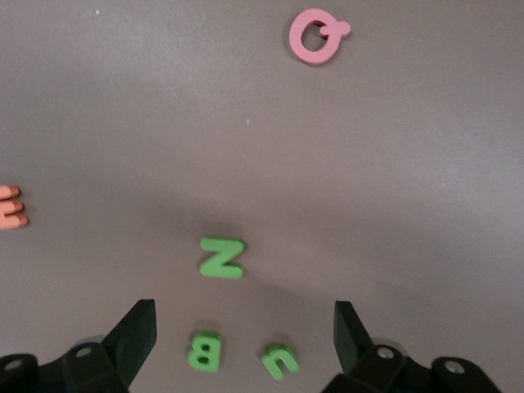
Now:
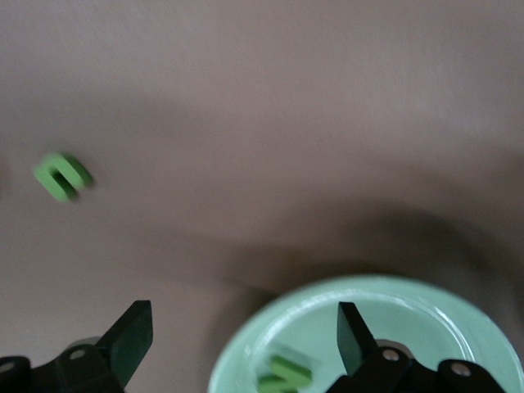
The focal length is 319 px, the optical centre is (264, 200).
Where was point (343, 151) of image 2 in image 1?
[492, 362]
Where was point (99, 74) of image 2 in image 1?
[322, 296]
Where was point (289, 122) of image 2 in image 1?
[455, 339]
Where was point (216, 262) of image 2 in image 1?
out of view
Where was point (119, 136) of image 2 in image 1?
[327, 335]
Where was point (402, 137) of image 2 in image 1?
out of view
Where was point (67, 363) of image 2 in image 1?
on the gripper
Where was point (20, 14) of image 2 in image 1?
[276, 254]
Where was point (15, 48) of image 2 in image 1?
[265, 273]
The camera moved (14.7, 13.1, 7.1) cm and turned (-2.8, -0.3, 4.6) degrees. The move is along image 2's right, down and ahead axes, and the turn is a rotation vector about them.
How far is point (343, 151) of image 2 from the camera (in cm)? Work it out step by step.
In image 1: (492, 362)
Lens distortion: small
With the camera's turn undone = (492, 362) rotated by (2.8, 0.3, -4.6) degrees = (501, 325)
Shift in y = 325 - 151 = 174 px
Pixels from centre = 325 - 200 = 125 px
Depth = (focal length * move down - pixels from centre * move ahead) / shift = (319 * 13.1 - 125 * 7.1) / 174 = (4178.9 - 887.5) / 174 = 3291.4 / 174 = 18.9 cm
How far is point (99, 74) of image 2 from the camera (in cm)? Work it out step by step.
In image 1: (322, 296)
Lens distortion: small
With the camera's turn undone = (322, 296) rotated by (2.8, 0.3, -4.6) degrees = (330, 274)
Shift in x = 330 - 99 = 231 px
Pixels from centre = 330 - 264 = 66 px
Depth = (focal length * move right - pixels from centre * move ahead) / shift = (319 * 14.7 - 66 * 7.1) / 231 = (4689.3 - 468.6) / 231 = 4220.7 / 231 = 18.3 cm
